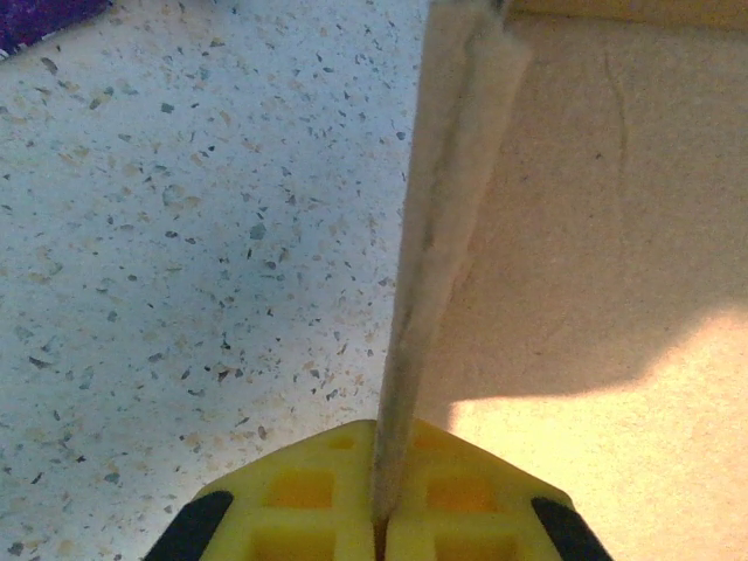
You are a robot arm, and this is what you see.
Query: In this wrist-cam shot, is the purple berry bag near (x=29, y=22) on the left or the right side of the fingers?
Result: Left
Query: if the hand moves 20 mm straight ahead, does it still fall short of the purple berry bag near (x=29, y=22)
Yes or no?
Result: Yes
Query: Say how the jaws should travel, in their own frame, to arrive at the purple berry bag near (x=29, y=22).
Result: 76 mm to the left, 78 mm up, 43 mm forward
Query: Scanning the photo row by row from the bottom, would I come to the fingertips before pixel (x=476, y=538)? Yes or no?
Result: No
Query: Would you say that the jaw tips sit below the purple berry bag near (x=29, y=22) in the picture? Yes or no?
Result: Yes
